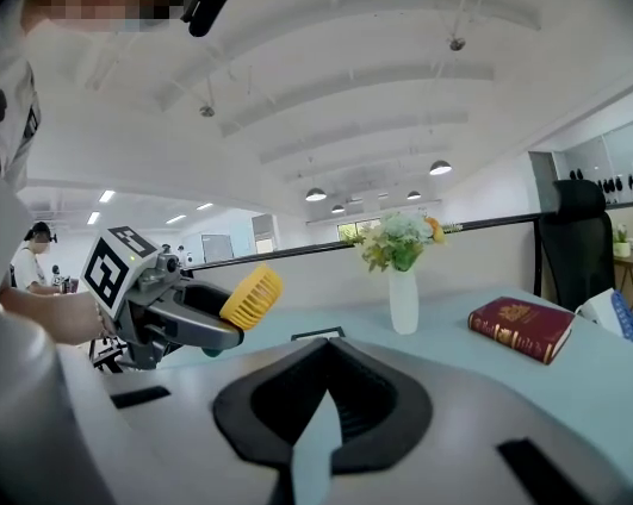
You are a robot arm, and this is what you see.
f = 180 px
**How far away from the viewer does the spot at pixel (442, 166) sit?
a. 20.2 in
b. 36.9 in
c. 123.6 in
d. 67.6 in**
c

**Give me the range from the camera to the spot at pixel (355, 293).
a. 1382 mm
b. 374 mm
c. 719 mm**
c

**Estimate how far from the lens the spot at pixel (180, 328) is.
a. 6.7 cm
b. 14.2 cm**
b

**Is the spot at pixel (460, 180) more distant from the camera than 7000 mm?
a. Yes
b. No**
b

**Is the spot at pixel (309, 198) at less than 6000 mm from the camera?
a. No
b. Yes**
b

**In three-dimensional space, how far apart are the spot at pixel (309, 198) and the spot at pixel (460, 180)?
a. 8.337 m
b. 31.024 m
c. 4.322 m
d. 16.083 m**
c

